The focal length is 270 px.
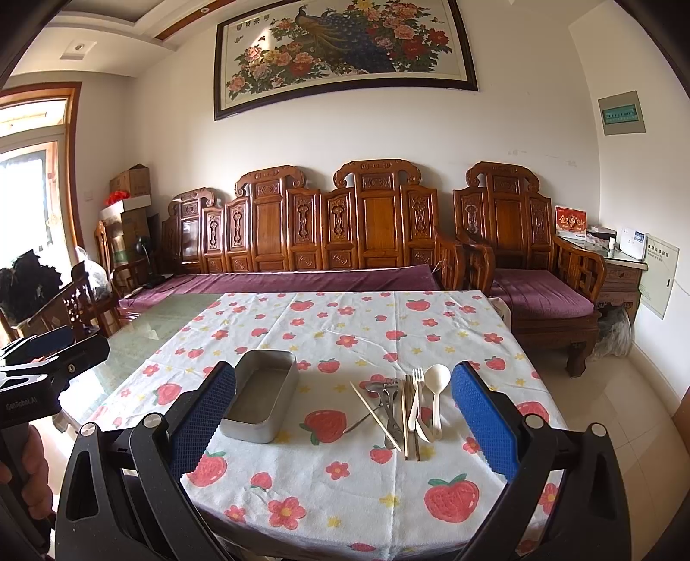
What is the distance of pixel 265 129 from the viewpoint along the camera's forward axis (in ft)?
4.877

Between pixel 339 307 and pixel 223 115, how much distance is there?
5.522 ft

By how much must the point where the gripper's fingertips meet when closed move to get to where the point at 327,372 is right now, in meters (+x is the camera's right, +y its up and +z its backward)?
(-0.037, -0.140, -0.429)

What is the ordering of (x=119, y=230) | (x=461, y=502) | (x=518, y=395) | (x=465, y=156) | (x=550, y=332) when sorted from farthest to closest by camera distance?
(x=119, y=230)
(x=465, y=156)
(x=550, y=332)
(x=518, y=395)
(x=461, y=502)

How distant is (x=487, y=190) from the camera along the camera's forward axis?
1.342m

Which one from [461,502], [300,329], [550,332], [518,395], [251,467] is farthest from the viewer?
[550,332]

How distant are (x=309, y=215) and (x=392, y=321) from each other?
3.478 feet

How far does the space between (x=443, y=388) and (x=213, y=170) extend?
196.8cm

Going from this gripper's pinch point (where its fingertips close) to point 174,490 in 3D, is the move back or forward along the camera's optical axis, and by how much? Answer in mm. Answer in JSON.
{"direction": "back", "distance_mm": 89}

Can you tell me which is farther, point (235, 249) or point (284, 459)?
point (235, 249)

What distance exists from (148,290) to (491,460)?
6.712 feet

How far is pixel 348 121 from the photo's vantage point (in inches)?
55.08

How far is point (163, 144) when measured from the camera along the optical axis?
1606 mm

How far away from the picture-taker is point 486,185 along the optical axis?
1336 mm

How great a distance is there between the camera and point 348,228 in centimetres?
154.9

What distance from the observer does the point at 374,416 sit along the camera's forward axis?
1.390 feet

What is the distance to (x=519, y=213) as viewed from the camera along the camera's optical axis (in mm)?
1319

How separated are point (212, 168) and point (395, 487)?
2069 mm

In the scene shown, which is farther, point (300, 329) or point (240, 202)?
point (240, 202)

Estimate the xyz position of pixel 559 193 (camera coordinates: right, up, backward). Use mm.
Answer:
(1462, 663, -1257)

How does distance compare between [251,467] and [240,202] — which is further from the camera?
[240,202]

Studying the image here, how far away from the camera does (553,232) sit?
127.5 centimetres

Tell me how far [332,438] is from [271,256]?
1.428m

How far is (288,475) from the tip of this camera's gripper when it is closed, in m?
0.320

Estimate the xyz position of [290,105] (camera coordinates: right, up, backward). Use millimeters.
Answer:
(-347, 1212, -1404)

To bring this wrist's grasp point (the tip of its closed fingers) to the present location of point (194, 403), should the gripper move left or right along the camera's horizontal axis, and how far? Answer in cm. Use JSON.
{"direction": "left", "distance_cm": 5.5}

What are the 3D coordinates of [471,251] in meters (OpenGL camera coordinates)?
(0.550, 0.172, -1.045)
